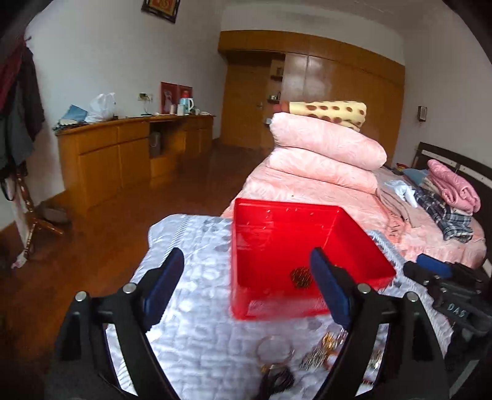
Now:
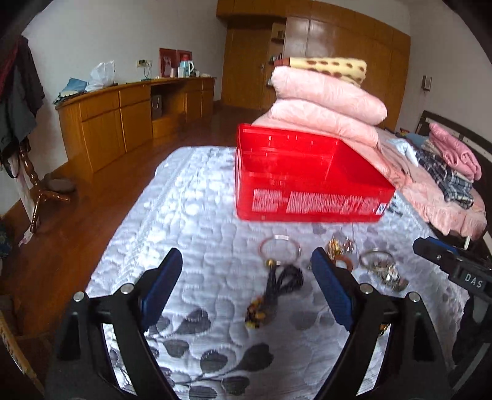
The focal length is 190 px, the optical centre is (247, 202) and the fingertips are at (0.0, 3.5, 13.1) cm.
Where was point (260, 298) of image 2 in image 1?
[253, 397]
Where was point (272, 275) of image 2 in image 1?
[265, 379]
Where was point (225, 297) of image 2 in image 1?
[222, 396]
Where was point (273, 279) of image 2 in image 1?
[266, 382]
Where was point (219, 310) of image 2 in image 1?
out of view
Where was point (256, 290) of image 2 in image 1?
[250, 390]
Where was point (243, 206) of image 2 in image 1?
[237, 309]
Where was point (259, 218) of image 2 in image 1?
[254, 317]
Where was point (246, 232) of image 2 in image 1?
[241, 333]
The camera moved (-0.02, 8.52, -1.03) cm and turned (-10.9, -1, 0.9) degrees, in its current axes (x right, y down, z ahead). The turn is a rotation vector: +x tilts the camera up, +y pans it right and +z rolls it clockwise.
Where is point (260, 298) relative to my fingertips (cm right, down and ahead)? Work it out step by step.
Match in image 1: (253, 397)
Lens distortion: too large to triangulate
Depth by eye ≈ 14.8 cm
Right of the camera ≈ 1.1 cm
Down from the camera ≈ 8.3 cm
From the fingertips = (right, down, depth) − fingertips = (1.1, 8.3, 14.8) − (0.0, 3.5, 13.1) = (1.1, 4.8, 1.7) cm
Is that point where the fingertips would close? no
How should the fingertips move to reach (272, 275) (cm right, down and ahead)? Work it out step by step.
Match in image 1: (265, 379)
Lens distortion: too large to triangulate
Depth by eye ≈ 17.5 cm
Right of the camera ≈ 2.4 cm
Down from the camera ≈ 7.1 cm
From the fingertips = (right, down, depth) − fingertips = (2.4, 7.1, 17.5) − (0.0, 3.5, 13.1) = (2.4, 3.6, 4.4) cm
Is that point where the fingertips would close? no
